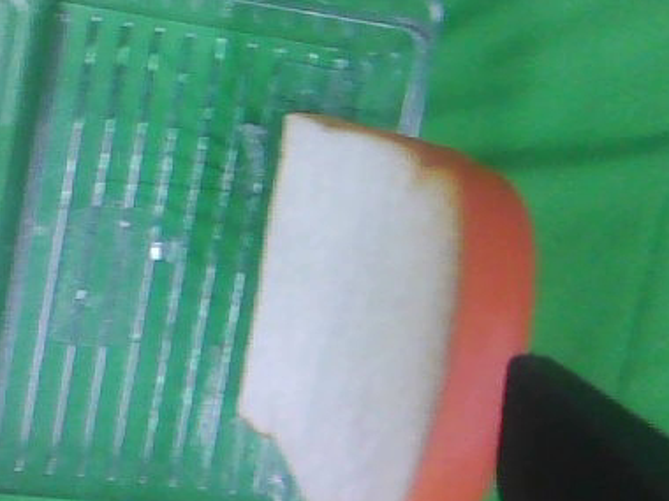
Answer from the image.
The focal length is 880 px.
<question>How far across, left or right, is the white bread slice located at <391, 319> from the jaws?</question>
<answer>Right by 4.5cm.</answer>
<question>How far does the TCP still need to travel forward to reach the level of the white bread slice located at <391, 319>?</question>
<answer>~10.1cm.</answer>
